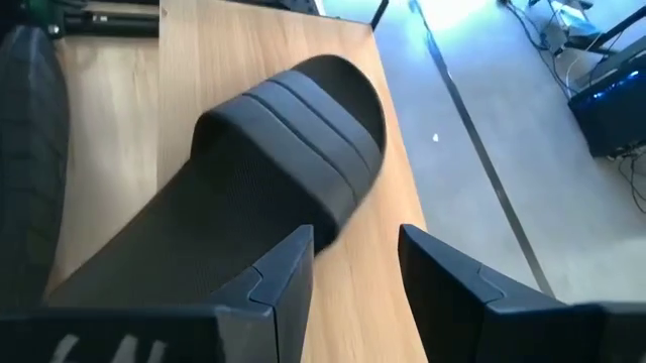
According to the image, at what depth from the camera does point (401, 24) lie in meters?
2.099

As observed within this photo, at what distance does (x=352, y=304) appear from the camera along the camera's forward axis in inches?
8.89

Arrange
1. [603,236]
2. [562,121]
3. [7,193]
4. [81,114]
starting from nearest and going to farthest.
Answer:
1. [7,193]
2. [81,114]
3. [603,236]
4. [562,121]

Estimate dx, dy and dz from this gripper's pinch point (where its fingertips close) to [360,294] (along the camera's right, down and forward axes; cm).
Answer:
(1.3, 6.1, 12.1)

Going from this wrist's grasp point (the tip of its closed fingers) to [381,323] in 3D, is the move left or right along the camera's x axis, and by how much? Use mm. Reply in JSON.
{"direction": "right", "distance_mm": 27}

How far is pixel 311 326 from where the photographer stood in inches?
8.29

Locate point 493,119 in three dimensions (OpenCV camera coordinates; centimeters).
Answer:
(102.3, -39.0, 200.7)

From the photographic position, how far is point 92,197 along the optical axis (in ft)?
1.047

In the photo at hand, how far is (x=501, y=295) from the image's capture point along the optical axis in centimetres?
6.1

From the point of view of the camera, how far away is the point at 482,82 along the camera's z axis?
211.5cm

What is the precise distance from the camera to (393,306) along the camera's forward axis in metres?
0.236

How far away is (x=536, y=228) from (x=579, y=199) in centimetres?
49.4

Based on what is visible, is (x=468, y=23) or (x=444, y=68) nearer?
(x=444, y=68)

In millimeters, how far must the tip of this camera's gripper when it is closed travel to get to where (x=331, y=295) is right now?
129

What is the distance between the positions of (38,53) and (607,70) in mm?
3015

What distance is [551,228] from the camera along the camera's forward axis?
1821 millimetres

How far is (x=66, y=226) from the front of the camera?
0.302 meters

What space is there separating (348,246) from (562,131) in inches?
100.89

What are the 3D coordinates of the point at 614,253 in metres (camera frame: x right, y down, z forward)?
(1.704, 0.424, 1.920)

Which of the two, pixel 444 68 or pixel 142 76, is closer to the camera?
pixel 142 76

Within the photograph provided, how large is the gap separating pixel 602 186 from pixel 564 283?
0.870 m

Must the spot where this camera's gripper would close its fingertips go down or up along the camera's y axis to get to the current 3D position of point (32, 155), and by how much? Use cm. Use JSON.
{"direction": "up", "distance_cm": 3.8}

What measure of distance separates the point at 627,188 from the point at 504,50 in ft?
4.174

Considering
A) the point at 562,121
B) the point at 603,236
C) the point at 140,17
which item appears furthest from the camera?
the point at 562,121

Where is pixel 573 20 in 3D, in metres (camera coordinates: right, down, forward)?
(1.914, -1.260, 2.510)

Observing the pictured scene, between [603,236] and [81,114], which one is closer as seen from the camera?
[81,114]

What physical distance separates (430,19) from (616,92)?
1.294m
